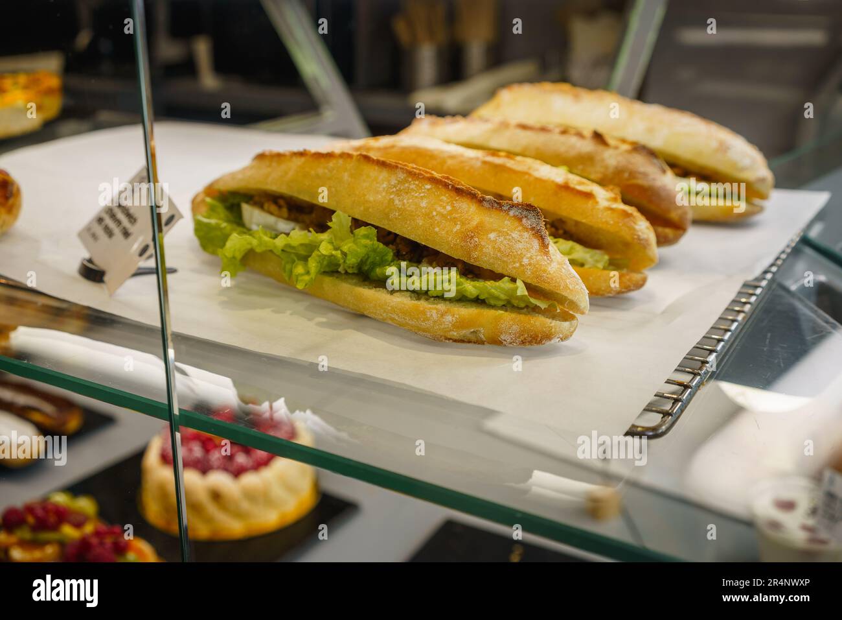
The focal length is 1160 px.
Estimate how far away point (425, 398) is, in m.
0.512
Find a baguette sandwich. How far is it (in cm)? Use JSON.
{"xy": [395, 246], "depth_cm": 62.8}
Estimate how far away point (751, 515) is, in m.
0.425
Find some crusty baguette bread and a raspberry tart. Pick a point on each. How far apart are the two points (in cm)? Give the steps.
Crusty baguette bread: at (421, 307), depth ~ 57.9 cm
Raspberry tart: at (228, 481), depth ~ 75.9 cm
Difference across the image ~ 16.9 cm
Depth difference = 75.9 - 57.9 = 18.0 cm
Straight-line distance = sqrt(difference across the image**2 + depth difference**2) = sqrt(16.9**2 + 18.0**2) = 24.7 cm
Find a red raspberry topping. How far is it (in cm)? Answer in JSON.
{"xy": [225, 449], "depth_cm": 76.5}
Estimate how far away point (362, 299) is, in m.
0.599
